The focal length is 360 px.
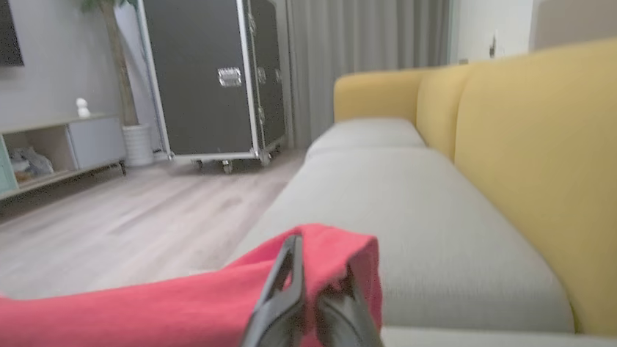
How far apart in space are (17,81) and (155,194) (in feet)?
3.937

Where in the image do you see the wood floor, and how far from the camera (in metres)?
(130,224), 1.791 metres

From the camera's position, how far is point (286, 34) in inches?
137.21

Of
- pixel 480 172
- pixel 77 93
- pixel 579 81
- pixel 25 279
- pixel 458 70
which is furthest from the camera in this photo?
pixel 77 93

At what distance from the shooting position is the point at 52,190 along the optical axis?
259.6 cm

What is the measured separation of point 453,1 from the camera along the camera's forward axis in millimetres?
3048

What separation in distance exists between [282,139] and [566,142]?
281.9 centimetres

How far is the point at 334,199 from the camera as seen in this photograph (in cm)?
84.2

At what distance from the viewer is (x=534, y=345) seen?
14.01 inches

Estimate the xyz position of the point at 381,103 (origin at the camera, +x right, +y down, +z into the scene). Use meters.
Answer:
(0.517, -0.495, 2.653)

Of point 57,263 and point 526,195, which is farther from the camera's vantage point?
point 57,263

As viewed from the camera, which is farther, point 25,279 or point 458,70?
point 458,70

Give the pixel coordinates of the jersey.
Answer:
(94, 323)

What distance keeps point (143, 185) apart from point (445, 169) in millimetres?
2150

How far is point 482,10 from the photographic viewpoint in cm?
222.5

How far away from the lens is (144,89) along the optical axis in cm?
366.0

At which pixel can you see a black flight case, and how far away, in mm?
(211, 63), 2523 mm

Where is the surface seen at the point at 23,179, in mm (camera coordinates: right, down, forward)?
(-1772, 34, 2209)

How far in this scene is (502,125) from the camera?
0.907 m

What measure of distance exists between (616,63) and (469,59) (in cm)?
215.8
